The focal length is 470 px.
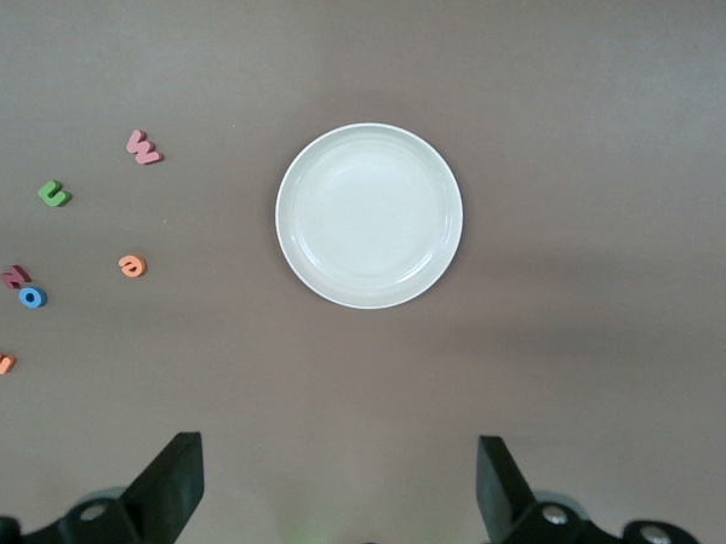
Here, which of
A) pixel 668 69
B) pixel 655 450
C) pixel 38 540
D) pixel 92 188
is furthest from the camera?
pixel 655 450

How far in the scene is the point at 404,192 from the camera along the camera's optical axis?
1.670 ft

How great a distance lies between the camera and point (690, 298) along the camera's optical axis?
0.53 m

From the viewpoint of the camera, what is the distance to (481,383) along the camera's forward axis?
57.2cm

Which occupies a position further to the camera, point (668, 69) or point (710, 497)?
point (710, 497)

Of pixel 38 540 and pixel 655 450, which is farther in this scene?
pixel 655 450

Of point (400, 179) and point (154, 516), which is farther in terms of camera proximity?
point (400, 179)

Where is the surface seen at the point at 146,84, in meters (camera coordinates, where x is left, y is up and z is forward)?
(0.227, 0.196, 0.494)

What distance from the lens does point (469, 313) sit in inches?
21.59

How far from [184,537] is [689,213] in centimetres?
76.6

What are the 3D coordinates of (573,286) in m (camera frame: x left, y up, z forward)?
(-0.244, -0.017, 0.535)

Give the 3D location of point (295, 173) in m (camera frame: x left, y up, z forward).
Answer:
(0.071, 0.103, 0.495)

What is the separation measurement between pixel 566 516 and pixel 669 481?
2.150 ft

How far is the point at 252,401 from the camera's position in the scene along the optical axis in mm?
591

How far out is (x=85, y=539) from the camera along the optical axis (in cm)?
9.8

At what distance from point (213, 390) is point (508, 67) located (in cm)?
50.4

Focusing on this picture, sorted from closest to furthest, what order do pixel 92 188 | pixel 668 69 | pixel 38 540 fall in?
pixel 38 540 < pixel 668 69 < pixel 92 188

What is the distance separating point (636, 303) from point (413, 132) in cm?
32.7

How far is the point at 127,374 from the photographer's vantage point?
58.8 cm

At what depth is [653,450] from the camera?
589mm

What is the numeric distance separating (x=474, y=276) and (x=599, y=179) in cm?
17.1

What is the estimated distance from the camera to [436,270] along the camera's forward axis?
20.29 inches

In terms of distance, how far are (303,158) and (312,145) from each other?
0.052 ft
